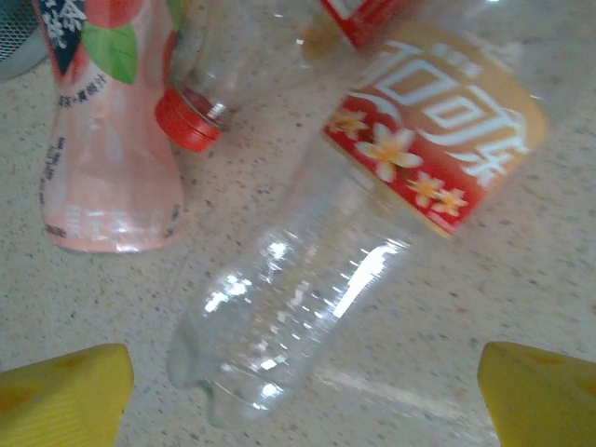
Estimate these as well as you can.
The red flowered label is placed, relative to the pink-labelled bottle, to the right in this shot.
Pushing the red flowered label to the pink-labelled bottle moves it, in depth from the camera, farther
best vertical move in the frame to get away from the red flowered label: down
